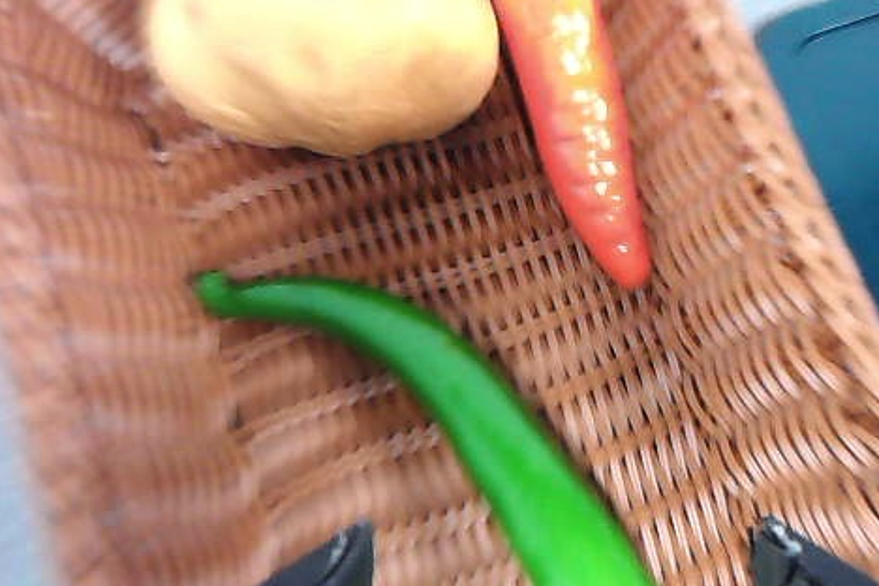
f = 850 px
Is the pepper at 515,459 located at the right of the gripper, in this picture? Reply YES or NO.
NO
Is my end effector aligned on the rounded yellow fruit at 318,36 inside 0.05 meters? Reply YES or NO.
NO
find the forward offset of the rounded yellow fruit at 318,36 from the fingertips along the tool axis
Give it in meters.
about 0.118 meters
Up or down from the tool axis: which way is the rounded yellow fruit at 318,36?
up
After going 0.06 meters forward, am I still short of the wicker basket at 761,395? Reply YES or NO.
YES
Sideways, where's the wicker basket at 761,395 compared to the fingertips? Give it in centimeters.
right by 5.4 centimeters
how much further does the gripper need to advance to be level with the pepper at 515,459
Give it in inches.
about 3.3 inches
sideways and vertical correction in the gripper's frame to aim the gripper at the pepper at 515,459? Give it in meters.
left by 0.013 meters; down by 0.026 meters
